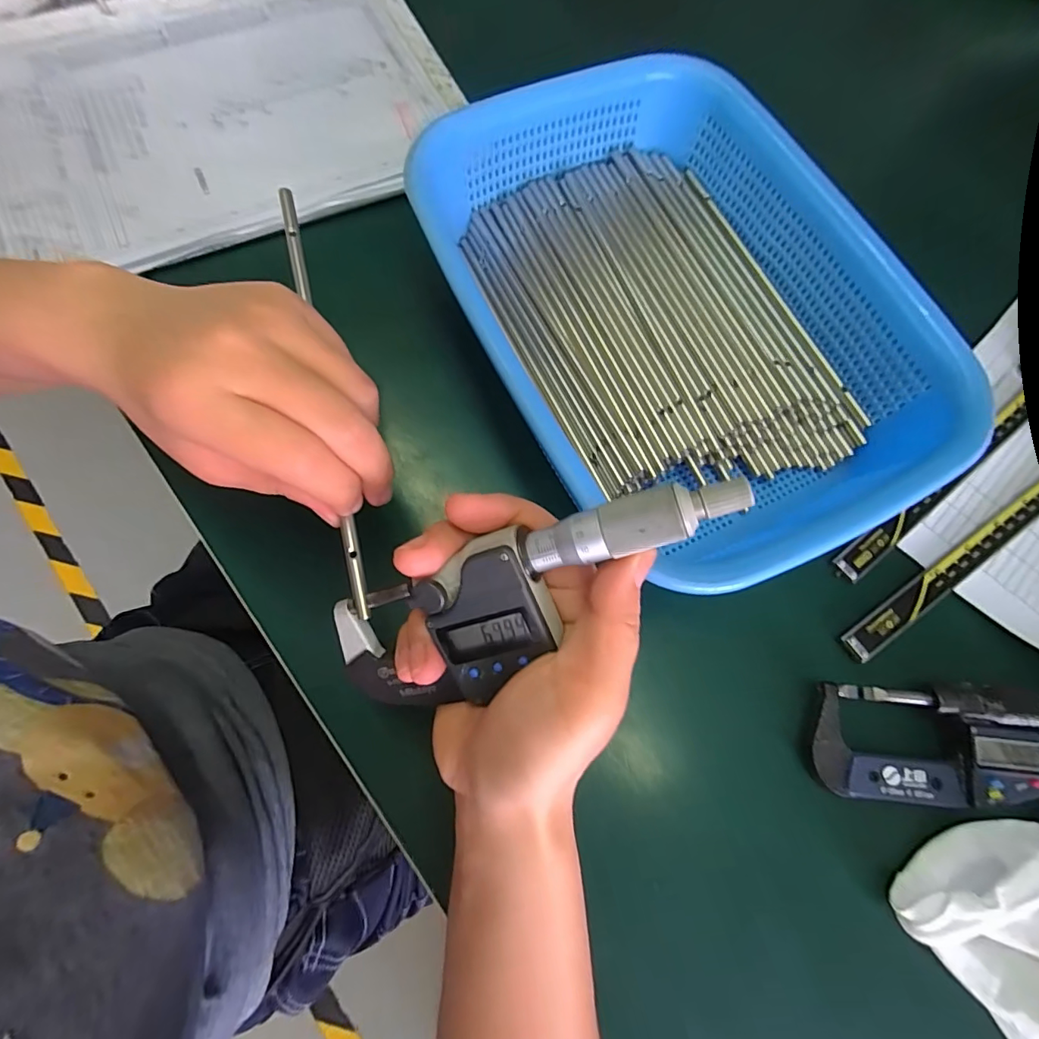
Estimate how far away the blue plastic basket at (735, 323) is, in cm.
27.3
